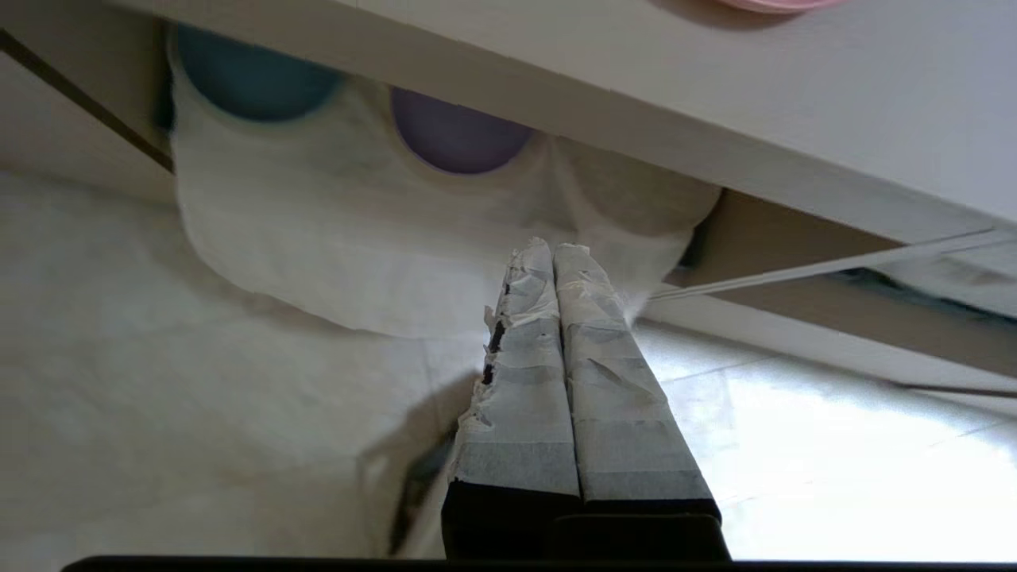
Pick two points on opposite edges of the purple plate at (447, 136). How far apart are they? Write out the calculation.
Actual span ≈ 17.0 cm
Edge pixels: (395, 121), (514, 156)
Span in pixels = sqrt((514 - 395)^2 + (156 - 121)^2) = 124 px
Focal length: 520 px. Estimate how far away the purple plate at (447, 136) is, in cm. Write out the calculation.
Distance = focal length * actual span / span in pixels = 520 * 17.0 / 124 = 71.3 cm
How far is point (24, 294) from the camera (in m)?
1.021
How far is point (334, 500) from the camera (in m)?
1.087
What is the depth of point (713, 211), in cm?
82.4
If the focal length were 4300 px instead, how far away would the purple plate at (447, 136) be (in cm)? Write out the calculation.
Distance = focal length * actual span / span in pixels = 4300 * 17.0 / 124 = 589.5 cm
